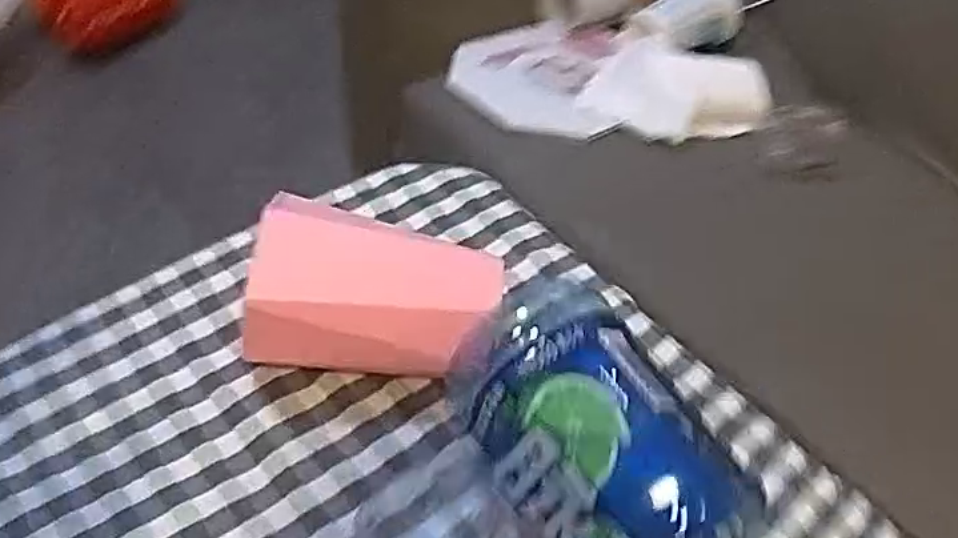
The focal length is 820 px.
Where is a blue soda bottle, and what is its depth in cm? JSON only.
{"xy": [598, 454], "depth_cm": 25.8}
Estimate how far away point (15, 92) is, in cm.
113.8
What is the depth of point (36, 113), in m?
1.116
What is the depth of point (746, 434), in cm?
35.4
